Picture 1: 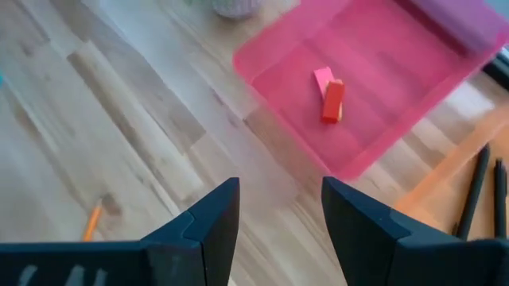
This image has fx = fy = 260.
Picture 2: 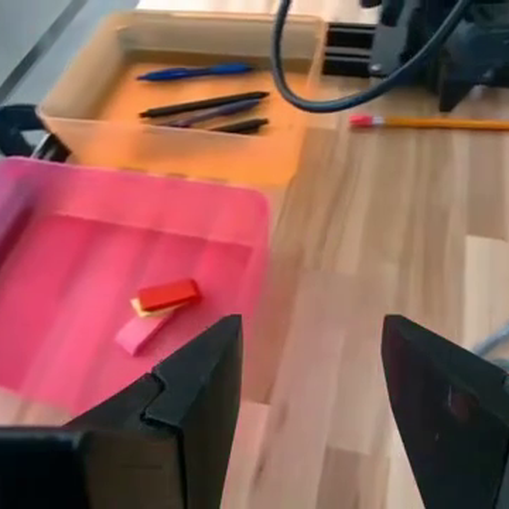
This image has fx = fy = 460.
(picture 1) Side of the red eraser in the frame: right.
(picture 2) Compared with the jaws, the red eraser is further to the left in the image.
